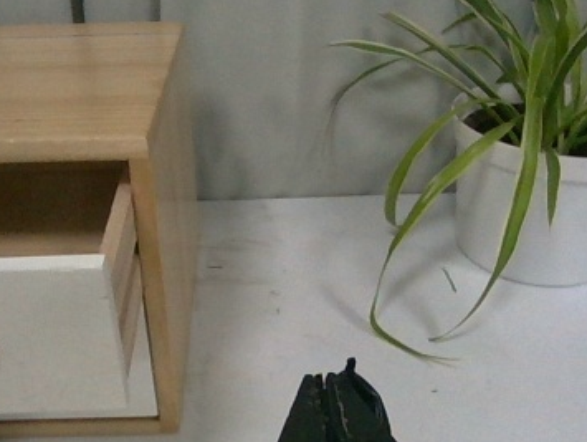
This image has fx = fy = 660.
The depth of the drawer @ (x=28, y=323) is 26.1 cm.
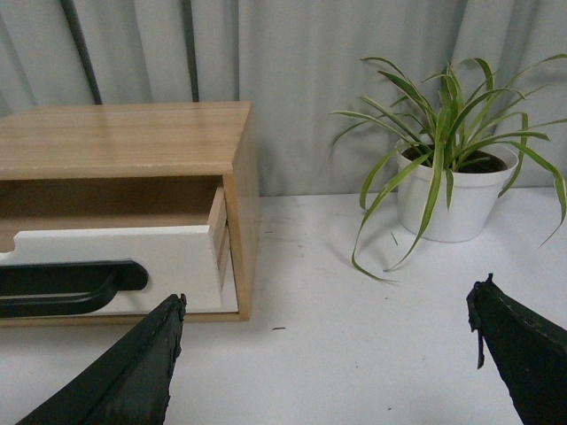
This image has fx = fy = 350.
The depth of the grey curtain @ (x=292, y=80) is 60.0 cm.
